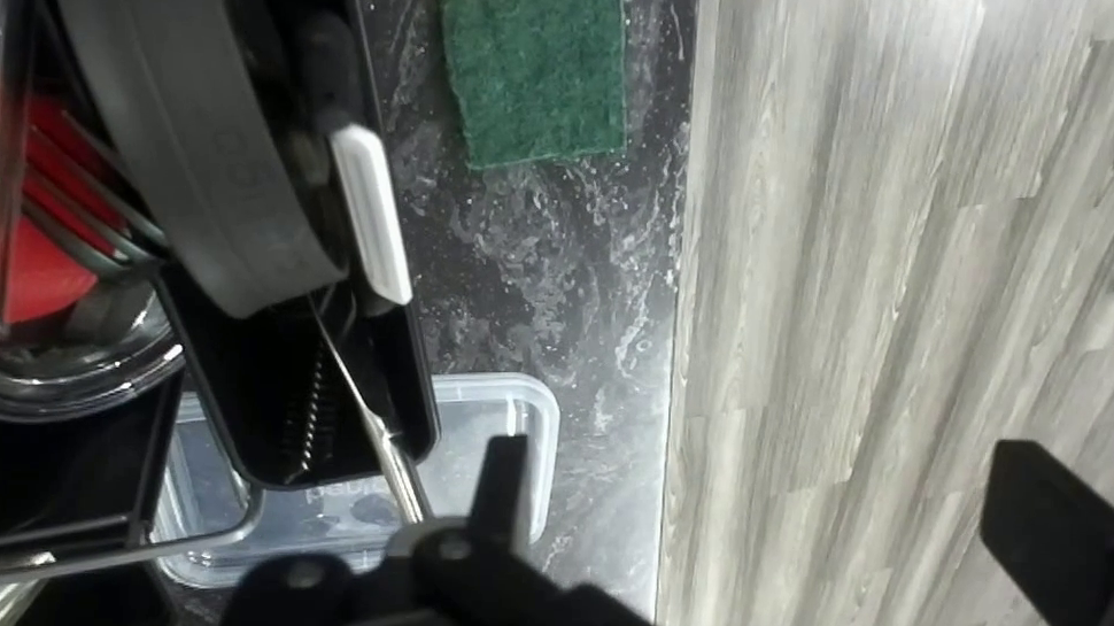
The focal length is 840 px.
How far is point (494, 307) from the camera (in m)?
0.433
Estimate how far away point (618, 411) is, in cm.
50.3
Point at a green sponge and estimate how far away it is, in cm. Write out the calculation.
Position in the image: (530, 8)
Endpoints: (449, 68), (622, 48)
Span in the image = sqrt((622 - 449)**2 + (68 - 48)**2) = 174 px
Actual span ~ 7.0 cm
Distance = focal length * actual span / span in the image = 840 * 7.0 / 174 = 33.8 cm
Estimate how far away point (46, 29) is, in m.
0.151
